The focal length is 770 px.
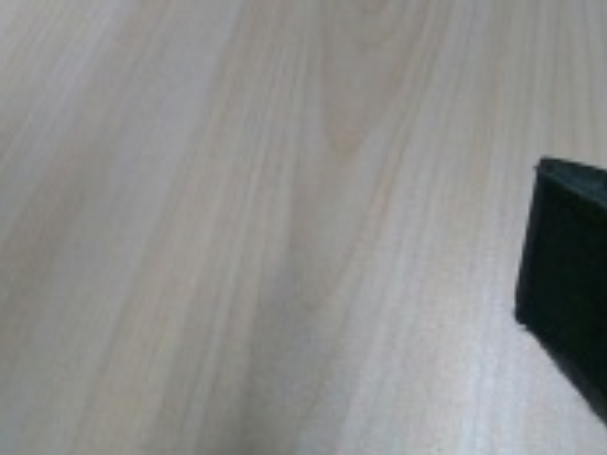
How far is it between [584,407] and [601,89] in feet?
0.30

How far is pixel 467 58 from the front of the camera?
0.22 metres

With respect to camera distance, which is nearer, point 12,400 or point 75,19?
point 12,400

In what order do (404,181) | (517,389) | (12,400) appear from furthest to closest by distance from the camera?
1. (404,181)
2. (517,389)
3. (12,400)

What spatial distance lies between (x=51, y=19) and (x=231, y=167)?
68 millimetres

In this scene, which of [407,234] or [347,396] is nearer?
[347,396]

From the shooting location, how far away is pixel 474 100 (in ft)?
0.69

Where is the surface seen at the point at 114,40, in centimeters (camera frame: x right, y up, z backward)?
(-5.1, 5.1, -20.0)

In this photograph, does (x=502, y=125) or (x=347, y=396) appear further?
(x=502, y=125)

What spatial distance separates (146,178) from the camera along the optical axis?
0.593ft

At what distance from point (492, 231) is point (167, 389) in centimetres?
8.6

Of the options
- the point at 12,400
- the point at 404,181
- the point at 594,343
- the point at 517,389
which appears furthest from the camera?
the point at 404,181

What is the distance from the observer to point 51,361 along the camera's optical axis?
15.5cm

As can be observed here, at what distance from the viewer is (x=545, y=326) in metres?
0.10

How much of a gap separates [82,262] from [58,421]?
0.04m

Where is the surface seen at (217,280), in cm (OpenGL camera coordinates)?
(-2.0, -1.2, -17.1)

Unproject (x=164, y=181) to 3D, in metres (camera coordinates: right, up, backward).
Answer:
(-0.034, 0.011, -0.181)

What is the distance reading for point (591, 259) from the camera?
92mm

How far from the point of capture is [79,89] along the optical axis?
0.19m

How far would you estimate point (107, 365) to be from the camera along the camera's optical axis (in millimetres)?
157

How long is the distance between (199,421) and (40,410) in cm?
3.2

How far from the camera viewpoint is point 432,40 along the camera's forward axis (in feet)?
0.72

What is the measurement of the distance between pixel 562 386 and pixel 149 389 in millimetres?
87
